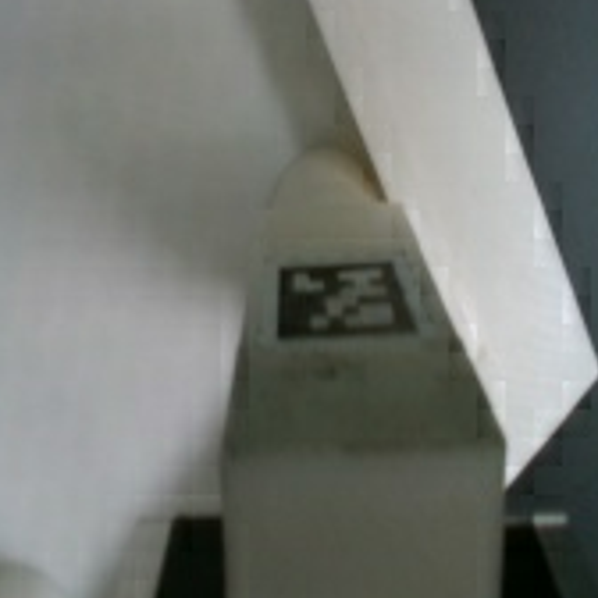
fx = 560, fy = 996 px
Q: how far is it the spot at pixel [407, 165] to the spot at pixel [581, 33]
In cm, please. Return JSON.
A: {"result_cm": 6}
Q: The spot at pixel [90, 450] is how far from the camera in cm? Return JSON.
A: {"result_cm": 16}
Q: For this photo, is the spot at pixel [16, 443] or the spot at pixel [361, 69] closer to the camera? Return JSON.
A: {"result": "spot at pixel [361, 69]"}
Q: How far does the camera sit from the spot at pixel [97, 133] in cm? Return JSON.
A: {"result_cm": 14}
